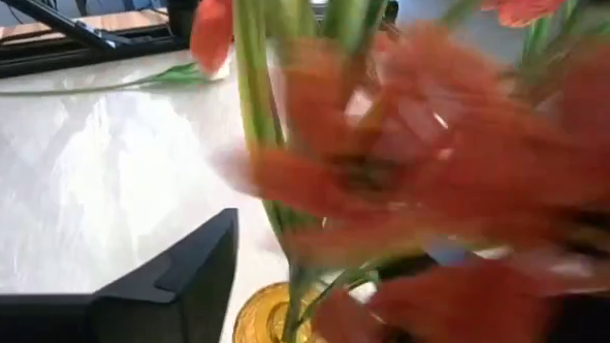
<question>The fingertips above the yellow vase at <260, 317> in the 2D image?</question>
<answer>Yes</answer>
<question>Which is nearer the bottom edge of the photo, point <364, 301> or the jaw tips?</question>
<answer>Point <364, 301></answer>
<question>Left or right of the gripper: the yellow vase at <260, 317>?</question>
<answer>Left</answer>
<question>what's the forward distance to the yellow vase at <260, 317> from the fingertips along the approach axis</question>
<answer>6.4 centimetres</answer>
